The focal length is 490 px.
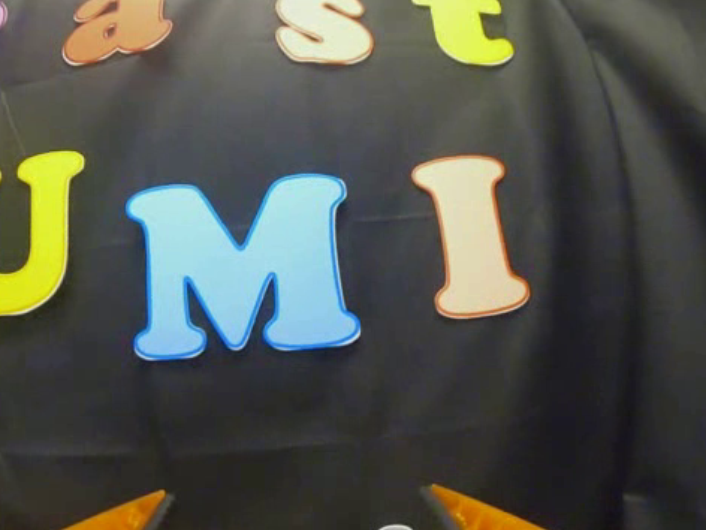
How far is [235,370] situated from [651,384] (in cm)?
70.5

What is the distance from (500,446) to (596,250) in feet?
1.370

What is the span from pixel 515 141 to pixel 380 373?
0.515 meters

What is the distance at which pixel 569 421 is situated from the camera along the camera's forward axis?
757mm

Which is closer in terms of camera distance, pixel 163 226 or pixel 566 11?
pixel 163 226

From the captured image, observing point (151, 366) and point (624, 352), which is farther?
point (624, 352)

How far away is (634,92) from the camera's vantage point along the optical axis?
2.554ft

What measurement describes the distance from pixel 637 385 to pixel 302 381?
0.589 m

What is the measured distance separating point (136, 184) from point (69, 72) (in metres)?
0.306

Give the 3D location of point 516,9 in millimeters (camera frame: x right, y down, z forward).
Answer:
(364, -632, 880)

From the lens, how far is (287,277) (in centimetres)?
73.0

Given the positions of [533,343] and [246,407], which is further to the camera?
[533,343]

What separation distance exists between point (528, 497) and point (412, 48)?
0.938m

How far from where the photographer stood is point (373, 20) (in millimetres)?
819

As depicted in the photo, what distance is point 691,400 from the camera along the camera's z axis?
647 millimetres

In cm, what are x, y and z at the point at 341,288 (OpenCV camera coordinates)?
(-1.6, 4.0, 73.8)

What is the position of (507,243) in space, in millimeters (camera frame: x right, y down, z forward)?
(257, -44, 787)

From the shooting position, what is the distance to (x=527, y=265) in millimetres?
786

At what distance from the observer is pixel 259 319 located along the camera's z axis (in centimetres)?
71.6

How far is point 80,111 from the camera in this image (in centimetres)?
71.0

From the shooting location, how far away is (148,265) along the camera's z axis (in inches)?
27.46
